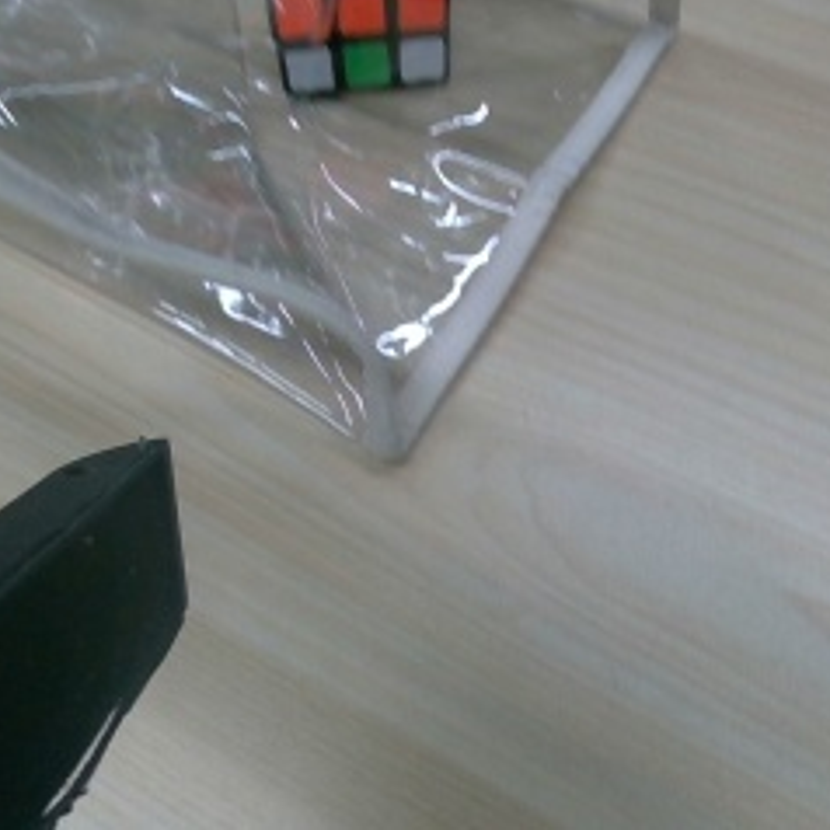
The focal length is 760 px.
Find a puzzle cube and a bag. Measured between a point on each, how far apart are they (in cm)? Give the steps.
Puzzle cube: pixel (360, 40), depth: about 24.4 cm
Bag: pixel (315, 228), depth: about 23.0 cm
Difference in the image plane: about 6.5 cm
Depth difference = 24.4 - 23.0 = 1.4 cm
Distance = sqrt(difference in the image plane^2 + depth difference^2) = sqrt(6.5^2 + 1.4^2) = 6.6 cm
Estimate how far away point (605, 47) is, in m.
0.275
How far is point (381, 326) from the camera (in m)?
0.214
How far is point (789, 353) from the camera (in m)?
0.214
